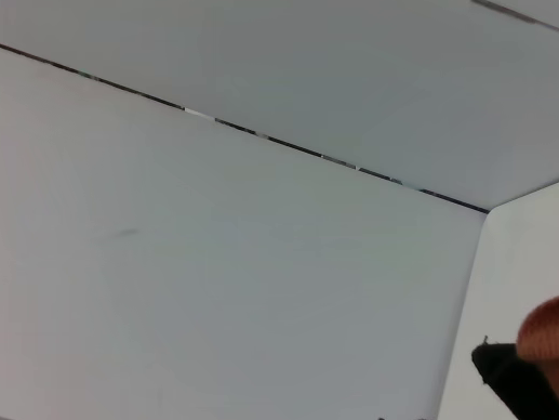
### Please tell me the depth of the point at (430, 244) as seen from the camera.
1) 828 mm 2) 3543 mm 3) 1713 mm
1

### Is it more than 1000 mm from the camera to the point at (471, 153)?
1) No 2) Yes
1

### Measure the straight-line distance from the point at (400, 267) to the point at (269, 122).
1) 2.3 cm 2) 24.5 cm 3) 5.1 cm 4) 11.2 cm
2

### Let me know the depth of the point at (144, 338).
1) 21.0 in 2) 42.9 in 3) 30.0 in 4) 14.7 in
3

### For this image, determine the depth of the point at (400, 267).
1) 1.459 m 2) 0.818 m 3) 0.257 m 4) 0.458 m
2

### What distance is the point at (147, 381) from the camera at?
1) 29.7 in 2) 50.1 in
1

